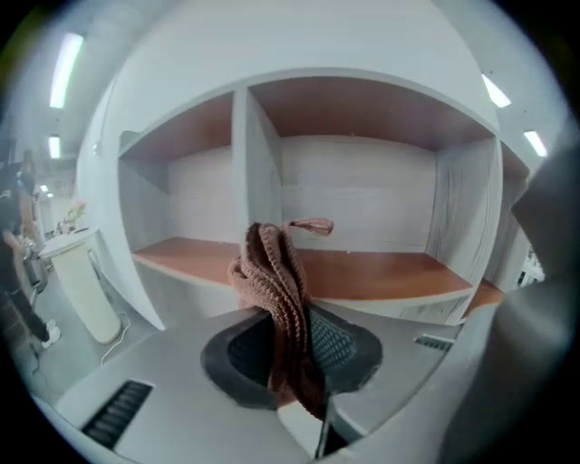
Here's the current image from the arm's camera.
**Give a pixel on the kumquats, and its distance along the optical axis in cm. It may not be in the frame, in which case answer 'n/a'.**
n/a

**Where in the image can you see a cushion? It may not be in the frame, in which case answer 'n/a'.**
n/a

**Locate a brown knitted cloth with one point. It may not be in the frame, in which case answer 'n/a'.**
(273, 282)

